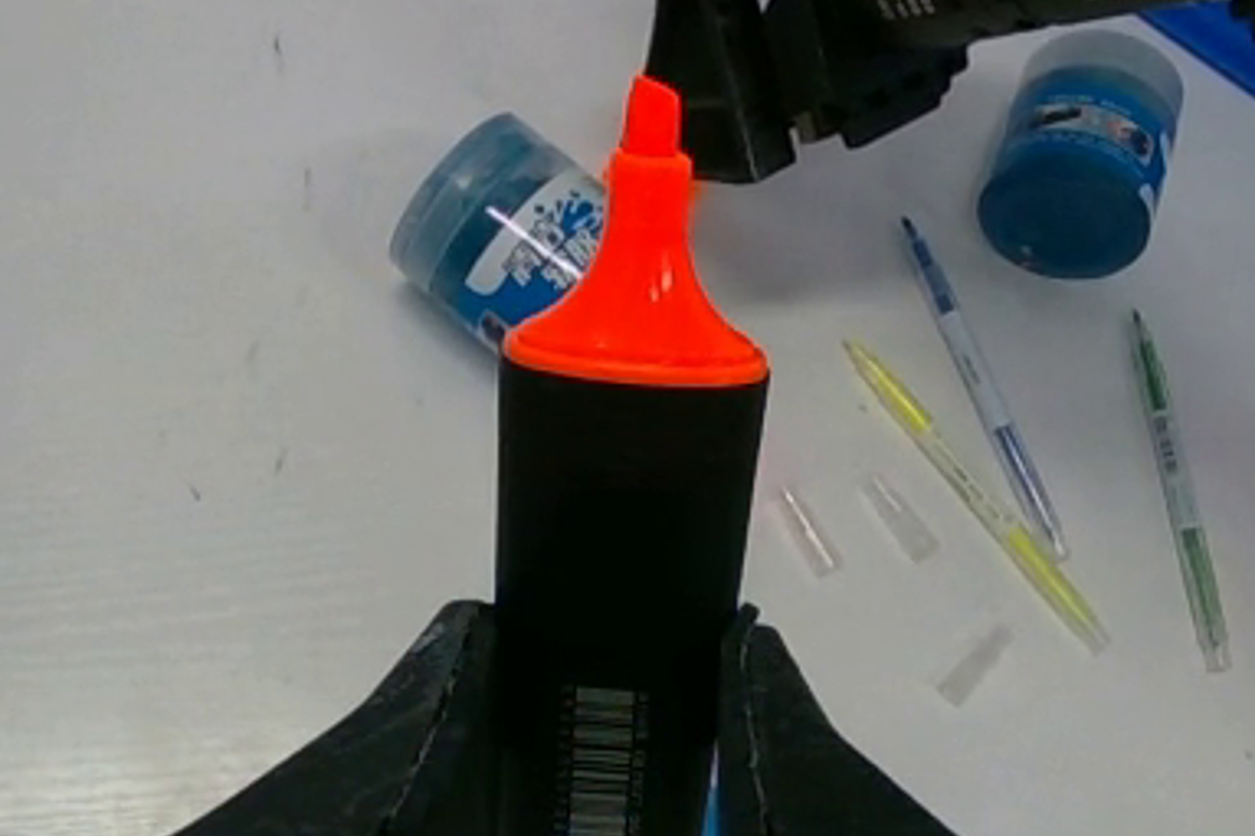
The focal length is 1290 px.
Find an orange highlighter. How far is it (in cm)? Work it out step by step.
Location: (637, 391)
Opposite edges: (500, 498), (744, 531)
Size in pixels = √((744 − 500)² + (531 − 498)²) = 246 px
Physical size ≈ 2.6 cm
Distance = focal length × physical size ÷ size in pixels = 1290 × 2.6 ÷ 246 = 13.6 cm
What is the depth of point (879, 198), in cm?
50.3
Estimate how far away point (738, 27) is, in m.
0.364
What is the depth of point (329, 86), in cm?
46.1
